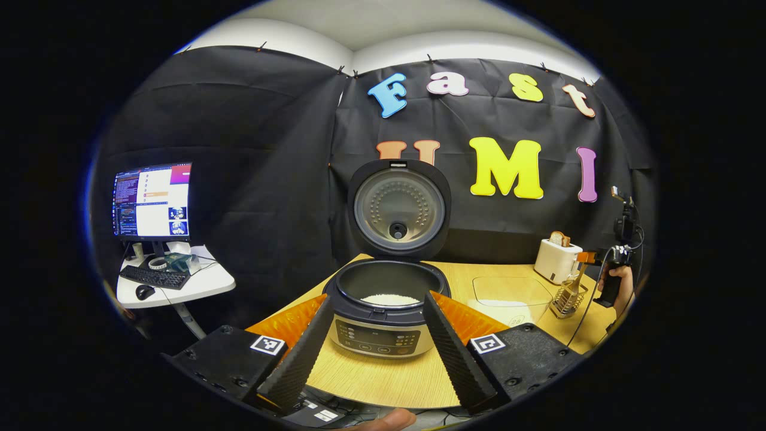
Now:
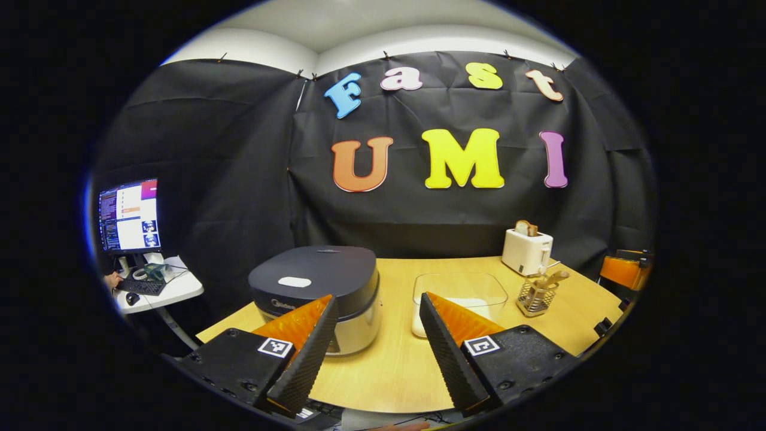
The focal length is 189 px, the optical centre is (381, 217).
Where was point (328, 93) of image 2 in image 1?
[371, 92]
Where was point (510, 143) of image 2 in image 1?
[550, 157]
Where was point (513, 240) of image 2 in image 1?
[547, 250]
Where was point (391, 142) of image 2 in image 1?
[437, 146]
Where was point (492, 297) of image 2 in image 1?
[534, 299]
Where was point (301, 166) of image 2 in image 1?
[344, 163]
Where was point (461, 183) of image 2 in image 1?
[504, 192]
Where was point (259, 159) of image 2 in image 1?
[300, 152]
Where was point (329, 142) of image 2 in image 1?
[374, 141]
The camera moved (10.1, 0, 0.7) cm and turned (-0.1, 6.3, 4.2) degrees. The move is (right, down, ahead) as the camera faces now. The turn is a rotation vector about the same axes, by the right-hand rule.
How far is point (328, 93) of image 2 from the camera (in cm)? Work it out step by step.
In image 1: (371, 92)
Lens distortion: too large to triangulate
Depth by eye: about 84.8 cm
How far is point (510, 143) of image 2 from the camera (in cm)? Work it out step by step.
In image 1: (550, 157)
Lens distortion: too large to triangulate
Depth by eye: about 58.8 cm
